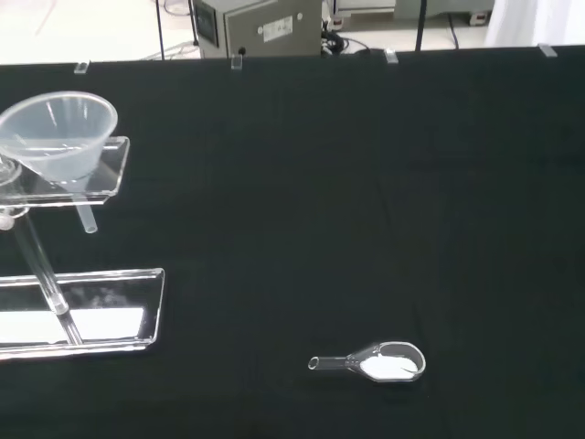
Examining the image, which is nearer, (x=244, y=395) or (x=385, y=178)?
(x=244, y=395)

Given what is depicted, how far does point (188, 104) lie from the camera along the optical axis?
2.869ft

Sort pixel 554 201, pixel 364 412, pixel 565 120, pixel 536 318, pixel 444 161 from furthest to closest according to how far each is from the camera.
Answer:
pixel 565 120, pixel 444 161, pixel 554 201, pixel 536 318, pixel 364 412

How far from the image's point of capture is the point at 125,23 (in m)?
2.49

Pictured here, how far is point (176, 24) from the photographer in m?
2.47

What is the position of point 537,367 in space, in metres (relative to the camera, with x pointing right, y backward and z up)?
(0.226, -0.527, -0.137)

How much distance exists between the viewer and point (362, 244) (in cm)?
64.5

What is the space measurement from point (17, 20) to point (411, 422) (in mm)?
2665

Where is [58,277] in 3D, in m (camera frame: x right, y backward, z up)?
(-0.254, -0.605, -0.061)

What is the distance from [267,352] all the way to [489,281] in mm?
253

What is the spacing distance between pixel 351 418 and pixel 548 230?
34.6cm

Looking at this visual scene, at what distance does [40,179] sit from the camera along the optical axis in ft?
1.44

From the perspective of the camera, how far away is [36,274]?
1.716ft

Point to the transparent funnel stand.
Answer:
(83,315)

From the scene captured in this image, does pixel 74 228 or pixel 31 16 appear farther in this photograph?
pixel 31 16

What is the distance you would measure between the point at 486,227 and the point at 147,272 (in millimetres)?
396

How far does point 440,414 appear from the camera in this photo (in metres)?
0.49

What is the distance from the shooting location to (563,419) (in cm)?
48.9
